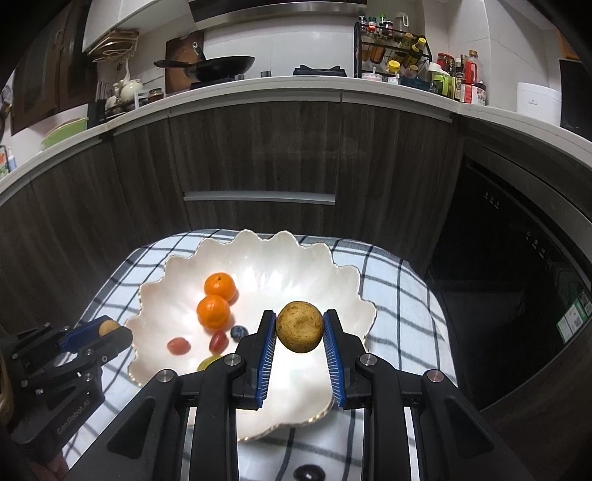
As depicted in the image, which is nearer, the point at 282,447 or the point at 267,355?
the point at 267,355

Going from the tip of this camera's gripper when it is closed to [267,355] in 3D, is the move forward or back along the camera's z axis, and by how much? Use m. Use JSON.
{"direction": "back", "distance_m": 0.046}

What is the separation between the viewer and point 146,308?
0.774 feet

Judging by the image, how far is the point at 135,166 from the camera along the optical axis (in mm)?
725

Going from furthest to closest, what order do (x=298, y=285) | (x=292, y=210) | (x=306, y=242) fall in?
(x=292, y=210), (x=306, y=242), (x=298, y=285)

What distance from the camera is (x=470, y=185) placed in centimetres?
50.1

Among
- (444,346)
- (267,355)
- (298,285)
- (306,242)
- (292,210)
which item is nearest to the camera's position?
(267,355)

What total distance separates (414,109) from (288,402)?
29.19 inches

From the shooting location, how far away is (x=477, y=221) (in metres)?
0.476

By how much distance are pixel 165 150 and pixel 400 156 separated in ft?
2.695

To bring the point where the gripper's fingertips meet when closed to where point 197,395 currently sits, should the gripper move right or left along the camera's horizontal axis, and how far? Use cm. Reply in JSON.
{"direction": "left", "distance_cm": 3.5}

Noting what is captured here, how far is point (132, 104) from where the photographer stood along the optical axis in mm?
841

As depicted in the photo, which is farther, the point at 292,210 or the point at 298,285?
the point at 292,210

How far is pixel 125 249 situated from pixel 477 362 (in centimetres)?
143.8

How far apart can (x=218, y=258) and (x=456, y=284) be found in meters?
0.671

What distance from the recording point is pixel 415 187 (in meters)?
0.662

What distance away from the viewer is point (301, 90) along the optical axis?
0.530 meters

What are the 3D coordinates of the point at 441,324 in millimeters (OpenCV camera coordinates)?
(205, 100, 271)

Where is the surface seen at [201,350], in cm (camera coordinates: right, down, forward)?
(-12.1, 11.8, 24.8)

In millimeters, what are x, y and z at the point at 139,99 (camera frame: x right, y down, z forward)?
(-934, -912, 846)

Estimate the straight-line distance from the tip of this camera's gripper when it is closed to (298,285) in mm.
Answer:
194

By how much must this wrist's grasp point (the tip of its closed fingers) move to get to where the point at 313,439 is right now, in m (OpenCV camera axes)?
(0.012, 0.145, 0.042)

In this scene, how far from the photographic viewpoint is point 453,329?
568 mm

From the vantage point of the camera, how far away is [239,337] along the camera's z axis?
253 mm

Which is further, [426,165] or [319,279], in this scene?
[426,165]

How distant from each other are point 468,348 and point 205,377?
2.204ft

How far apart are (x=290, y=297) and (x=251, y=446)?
0.675ft
